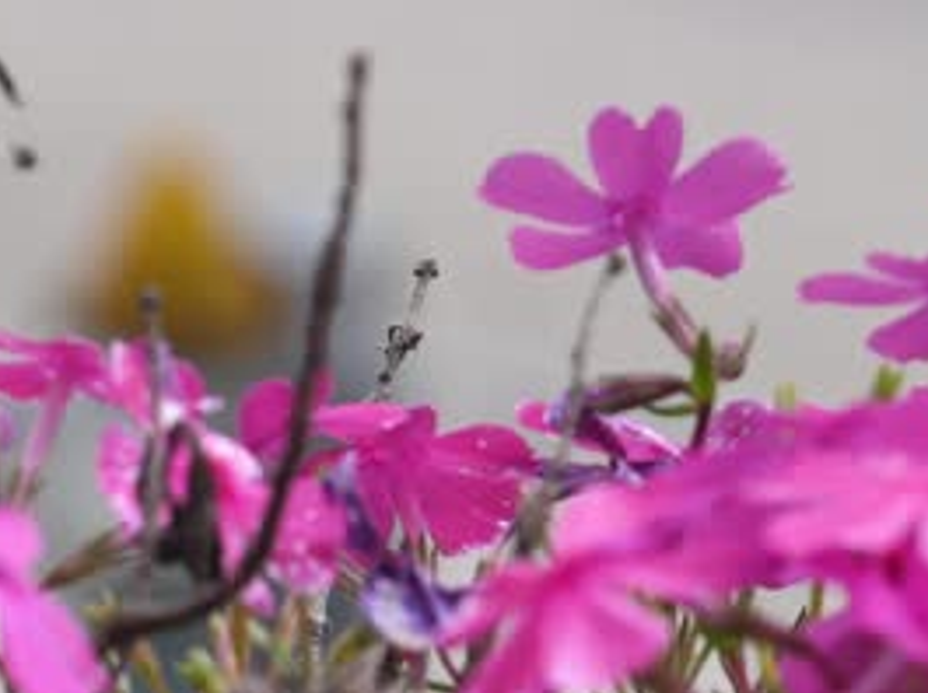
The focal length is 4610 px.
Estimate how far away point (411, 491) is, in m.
0.344
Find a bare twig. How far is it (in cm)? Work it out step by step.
Location: (302, 397)
Endpoints: (190, 621), (365, 61)
Size in the image = √((365 - 190)² + (621 - 61)²) = 587 px
Real size ≈ 3.7 cm
Distance = focal length · real size / size in the image = 4610 · 3.7 / 587 = 29.1 cm
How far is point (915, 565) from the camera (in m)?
0.281
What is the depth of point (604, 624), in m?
0.277
